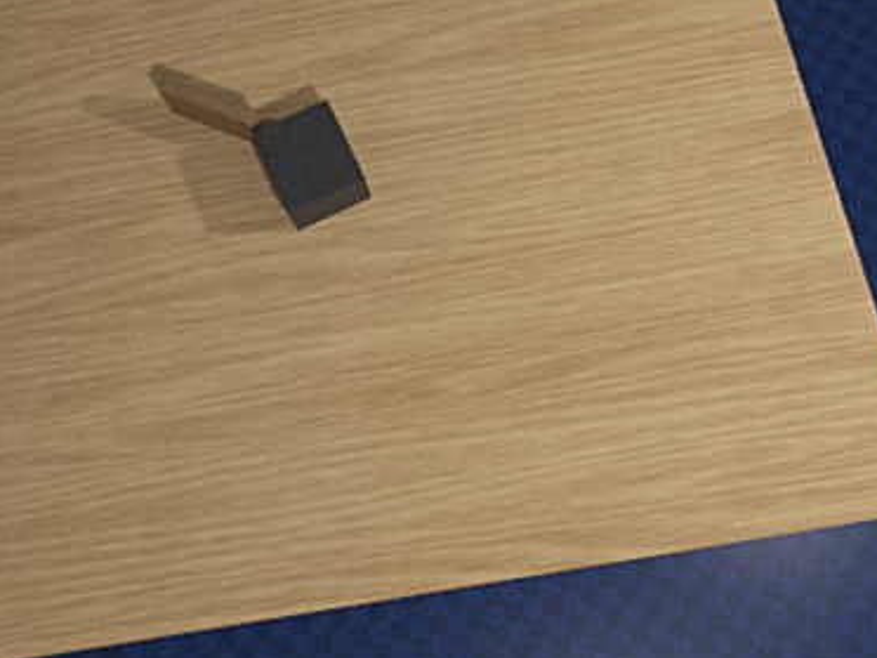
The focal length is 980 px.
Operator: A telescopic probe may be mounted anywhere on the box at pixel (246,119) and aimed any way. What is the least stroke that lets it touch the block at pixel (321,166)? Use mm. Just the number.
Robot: 6
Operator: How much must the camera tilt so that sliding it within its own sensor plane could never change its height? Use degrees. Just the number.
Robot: 14
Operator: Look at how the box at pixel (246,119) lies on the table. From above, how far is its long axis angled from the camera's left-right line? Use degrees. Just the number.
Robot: 23
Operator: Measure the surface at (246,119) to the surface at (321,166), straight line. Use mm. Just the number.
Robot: 51
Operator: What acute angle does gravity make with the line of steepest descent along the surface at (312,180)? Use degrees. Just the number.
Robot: 90
